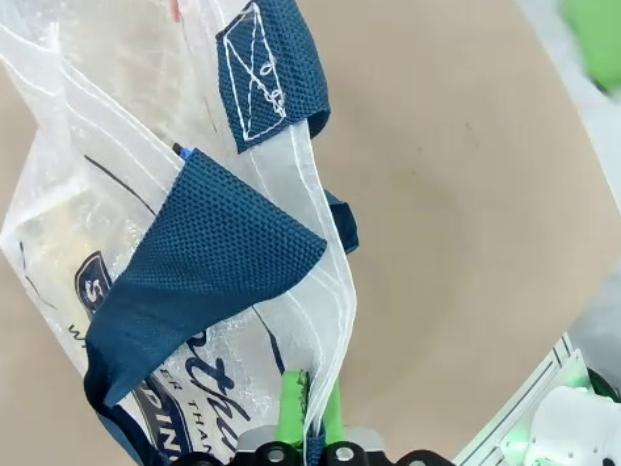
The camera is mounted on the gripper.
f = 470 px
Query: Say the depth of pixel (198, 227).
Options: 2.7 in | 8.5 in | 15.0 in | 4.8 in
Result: 4.8 in
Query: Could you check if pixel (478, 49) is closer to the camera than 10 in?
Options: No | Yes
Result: No
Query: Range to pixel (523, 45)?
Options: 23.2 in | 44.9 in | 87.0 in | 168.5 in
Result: 23.2 in
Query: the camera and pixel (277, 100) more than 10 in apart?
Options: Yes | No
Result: No
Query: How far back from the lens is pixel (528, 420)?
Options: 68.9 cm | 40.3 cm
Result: 68.9 cm
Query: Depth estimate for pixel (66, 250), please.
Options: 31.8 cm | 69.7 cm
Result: 31.8 cm
